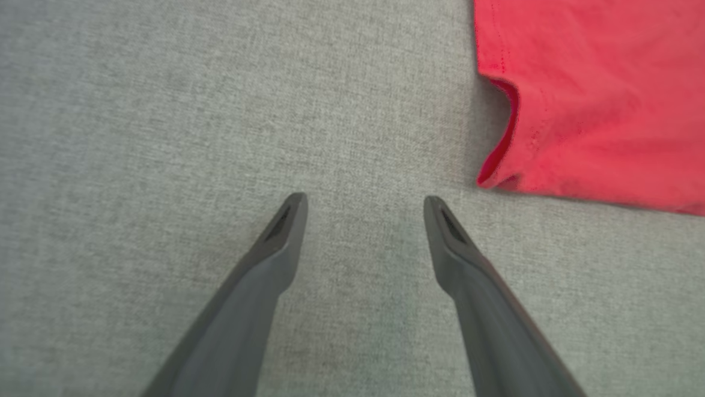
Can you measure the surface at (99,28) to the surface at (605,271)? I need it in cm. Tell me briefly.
About 23.0 cm apart.

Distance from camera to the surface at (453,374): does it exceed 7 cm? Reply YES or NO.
YES

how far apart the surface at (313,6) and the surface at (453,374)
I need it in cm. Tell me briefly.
Roughly 15.8 cm in a straight line.

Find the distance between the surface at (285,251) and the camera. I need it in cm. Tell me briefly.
The camera is 8.0 cm from the surface at (285,251).

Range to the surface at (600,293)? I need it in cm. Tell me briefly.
Close to 12.6 cm.

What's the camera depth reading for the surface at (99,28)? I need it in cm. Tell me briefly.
The depth is 10.2 cm.

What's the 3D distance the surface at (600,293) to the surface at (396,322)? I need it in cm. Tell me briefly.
9.7 cm

